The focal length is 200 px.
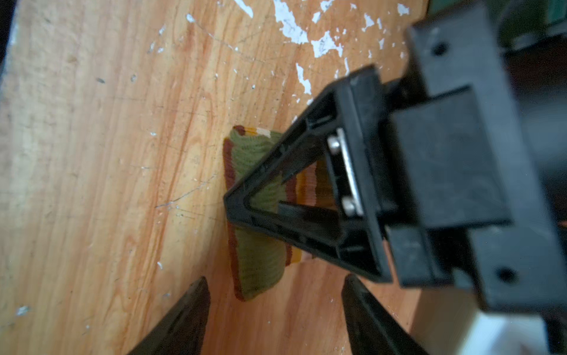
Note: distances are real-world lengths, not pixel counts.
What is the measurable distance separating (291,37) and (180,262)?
15.6cm

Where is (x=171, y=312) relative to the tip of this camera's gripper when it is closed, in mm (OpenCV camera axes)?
(-36, -4, -24)

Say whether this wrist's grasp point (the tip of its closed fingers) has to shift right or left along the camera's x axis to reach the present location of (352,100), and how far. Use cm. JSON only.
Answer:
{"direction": "right", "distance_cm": 2.5}

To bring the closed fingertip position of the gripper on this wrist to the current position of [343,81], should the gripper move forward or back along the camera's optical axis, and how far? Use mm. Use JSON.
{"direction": "back", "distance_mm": 30}

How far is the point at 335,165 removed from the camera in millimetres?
73

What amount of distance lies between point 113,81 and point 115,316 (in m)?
0.115

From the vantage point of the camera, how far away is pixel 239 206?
0.107 m

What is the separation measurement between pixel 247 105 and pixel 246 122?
0.010m

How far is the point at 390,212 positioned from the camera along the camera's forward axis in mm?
61

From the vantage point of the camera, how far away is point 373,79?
0.205 ft

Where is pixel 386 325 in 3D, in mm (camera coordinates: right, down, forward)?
(35, 47, 64)

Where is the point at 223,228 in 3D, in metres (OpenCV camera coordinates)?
(-0.035, 0.035, 0.132)

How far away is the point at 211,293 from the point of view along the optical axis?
5.28 inches

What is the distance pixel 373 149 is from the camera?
2.44 inches

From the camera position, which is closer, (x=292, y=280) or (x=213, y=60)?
(x=213, y=60)

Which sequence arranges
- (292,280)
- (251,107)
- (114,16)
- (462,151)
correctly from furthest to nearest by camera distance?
(292,280) > (251,107) > (114,16) > (462,151)

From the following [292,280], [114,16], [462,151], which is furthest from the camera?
[292,280]

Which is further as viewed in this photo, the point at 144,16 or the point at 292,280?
the point at 292,280

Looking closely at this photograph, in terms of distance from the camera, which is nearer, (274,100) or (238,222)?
(238,222)

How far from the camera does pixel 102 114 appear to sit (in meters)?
0.094

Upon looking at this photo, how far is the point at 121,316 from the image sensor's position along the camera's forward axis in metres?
0.110

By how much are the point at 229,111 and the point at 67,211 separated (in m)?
0.091

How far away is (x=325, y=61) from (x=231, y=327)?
0.656 ft

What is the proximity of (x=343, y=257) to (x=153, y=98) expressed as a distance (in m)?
0.113

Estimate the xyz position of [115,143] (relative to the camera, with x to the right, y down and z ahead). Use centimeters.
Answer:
(-7.9, -1.3, 9.8)

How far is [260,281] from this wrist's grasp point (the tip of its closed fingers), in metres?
0.042

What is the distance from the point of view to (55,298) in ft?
0.311
